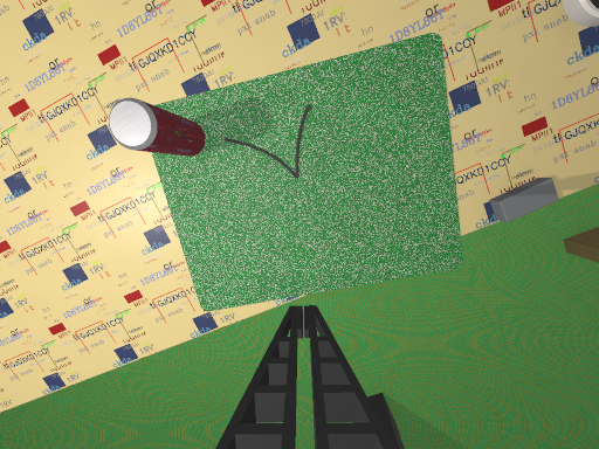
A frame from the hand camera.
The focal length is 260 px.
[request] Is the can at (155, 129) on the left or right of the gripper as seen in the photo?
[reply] left
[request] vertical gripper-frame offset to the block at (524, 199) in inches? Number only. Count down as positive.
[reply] -1.2
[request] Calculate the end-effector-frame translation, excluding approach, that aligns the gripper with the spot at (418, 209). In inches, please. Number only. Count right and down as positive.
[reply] (7.2, -0.4)
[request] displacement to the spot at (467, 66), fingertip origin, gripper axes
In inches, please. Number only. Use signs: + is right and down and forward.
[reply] (9.1, -8.4, 11.1)
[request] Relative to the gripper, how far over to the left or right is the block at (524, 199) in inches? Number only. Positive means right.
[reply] 12.6
